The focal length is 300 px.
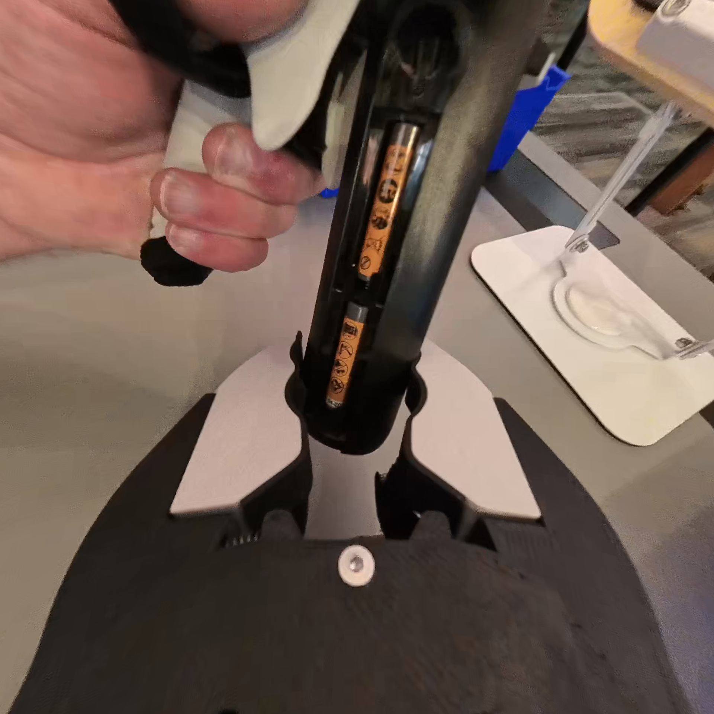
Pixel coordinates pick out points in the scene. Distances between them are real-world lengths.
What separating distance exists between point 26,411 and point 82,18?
207 millimetres

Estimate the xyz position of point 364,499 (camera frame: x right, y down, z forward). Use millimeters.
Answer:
(5, 89, 187)

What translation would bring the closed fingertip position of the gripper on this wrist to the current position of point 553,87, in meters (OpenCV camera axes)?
(0.215, -0.286, 0.185)

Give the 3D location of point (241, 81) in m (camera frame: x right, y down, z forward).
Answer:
(-0.031, -0.073, 0.079)

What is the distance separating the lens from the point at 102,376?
0.20 meters

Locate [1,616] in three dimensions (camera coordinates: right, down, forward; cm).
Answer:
(-16.5, 12.0, 13.9)

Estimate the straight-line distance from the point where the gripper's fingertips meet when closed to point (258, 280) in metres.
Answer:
0.15

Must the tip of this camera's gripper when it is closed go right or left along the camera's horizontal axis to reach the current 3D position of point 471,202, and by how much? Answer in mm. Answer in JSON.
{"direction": "right", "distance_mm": 33}

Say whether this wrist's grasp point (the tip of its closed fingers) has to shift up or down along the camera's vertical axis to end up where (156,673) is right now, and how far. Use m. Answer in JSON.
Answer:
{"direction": "down", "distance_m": 0.049}

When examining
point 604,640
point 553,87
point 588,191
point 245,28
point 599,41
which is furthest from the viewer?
point 588,191

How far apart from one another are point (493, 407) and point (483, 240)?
29.7cm

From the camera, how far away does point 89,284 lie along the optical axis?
0.754ft

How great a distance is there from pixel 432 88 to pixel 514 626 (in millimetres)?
110

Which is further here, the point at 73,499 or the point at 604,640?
the point at 73,499

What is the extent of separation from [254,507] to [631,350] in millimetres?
349

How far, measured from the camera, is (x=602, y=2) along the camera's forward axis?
196 millimetres

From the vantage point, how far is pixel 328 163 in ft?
0.35

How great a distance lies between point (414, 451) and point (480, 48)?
9.6 centimetres

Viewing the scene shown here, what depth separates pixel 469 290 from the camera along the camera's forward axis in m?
0.29

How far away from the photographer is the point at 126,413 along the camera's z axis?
0.19 m

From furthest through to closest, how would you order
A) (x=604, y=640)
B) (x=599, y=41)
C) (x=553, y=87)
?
(x=553, y=87) → (x=599, y=41) → (x=604, y=640)

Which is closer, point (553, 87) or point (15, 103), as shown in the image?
point (15, 103)

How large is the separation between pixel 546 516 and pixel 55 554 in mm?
223

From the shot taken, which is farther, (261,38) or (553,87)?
(553,87)

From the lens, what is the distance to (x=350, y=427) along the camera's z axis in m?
0.12

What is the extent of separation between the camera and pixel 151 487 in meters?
0.07

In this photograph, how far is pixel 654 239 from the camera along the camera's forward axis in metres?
0.38
